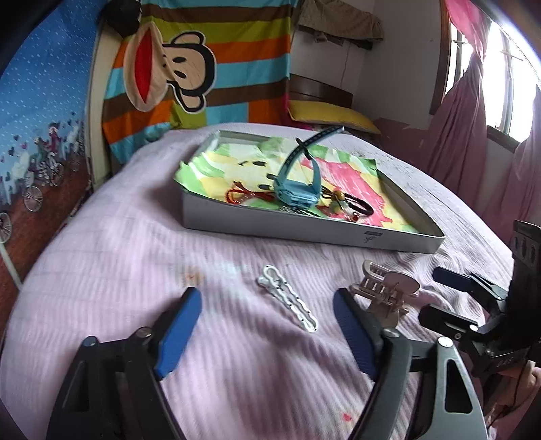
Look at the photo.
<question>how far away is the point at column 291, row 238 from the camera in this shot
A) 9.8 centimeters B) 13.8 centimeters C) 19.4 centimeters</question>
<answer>C</answer>
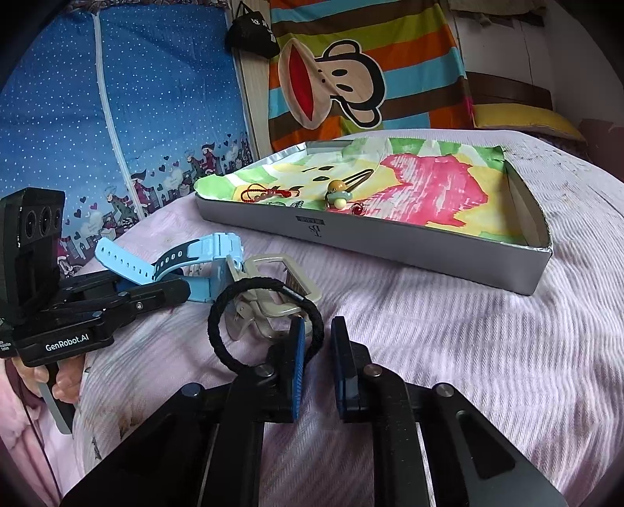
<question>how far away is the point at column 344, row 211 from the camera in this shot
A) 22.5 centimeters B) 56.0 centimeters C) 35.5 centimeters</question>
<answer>A</answer>
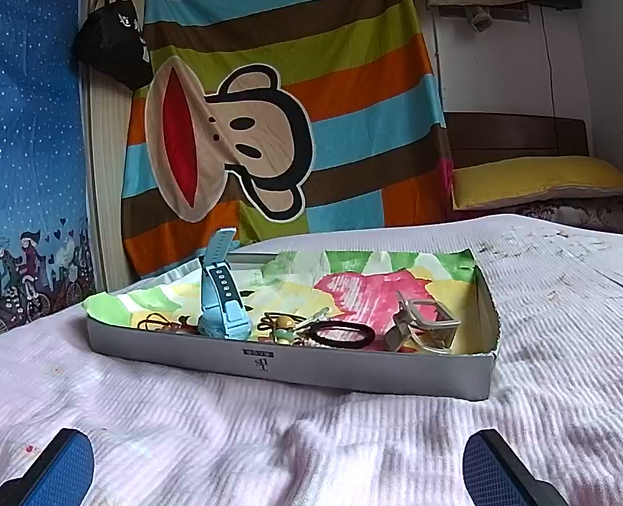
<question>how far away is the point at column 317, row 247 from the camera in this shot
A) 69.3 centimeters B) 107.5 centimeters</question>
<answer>A</answer>
